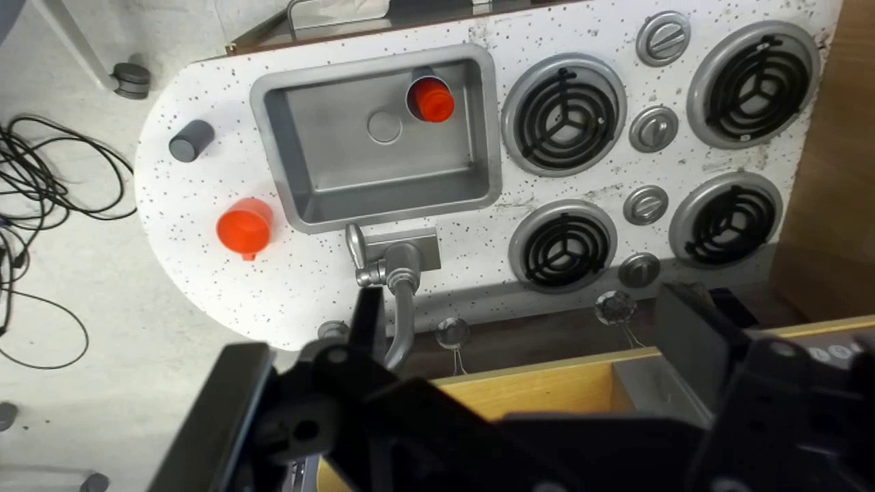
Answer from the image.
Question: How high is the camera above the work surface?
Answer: 20.7 inches

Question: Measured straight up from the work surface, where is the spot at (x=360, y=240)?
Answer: 1.1 inches

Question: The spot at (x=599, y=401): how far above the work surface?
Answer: 8.2 inches

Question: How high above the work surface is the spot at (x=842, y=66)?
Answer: 0.6 inches

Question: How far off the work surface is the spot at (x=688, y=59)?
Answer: 0.0 inches

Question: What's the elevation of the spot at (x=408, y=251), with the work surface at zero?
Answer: 1.2 inches

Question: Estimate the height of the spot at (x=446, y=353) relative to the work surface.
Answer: 1.7 inches

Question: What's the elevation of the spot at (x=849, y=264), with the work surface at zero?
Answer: 3.7 inches

